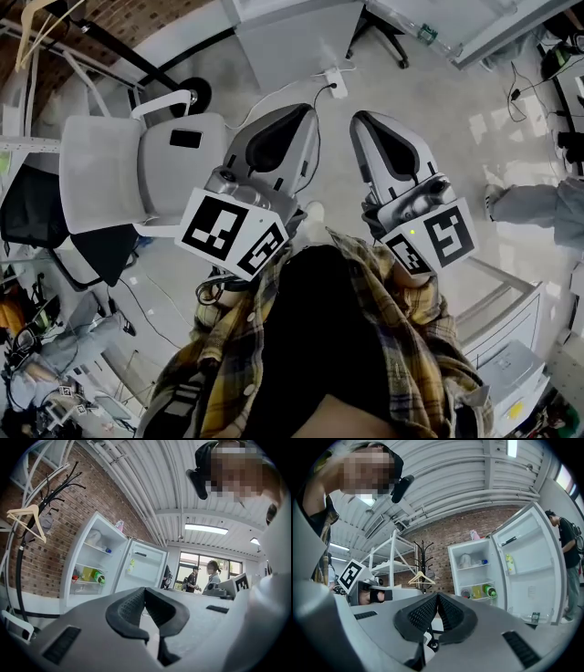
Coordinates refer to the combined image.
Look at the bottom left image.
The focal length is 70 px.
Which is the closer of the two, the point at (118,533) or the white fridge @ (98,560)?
The point at (118,533).

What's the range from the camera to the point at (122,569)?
69.6 cm.

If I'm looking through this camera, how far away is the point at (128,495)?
121.2 cm.

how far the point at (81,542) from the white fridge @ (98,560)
58.7 cm.

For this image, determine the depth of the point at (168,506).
155.5 cm.

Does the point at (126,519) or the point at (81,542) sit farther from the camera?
The point at (126,519).

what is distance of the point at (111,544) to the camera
90.4 cm.

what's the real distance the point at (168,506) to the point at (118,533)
163.6 cm.

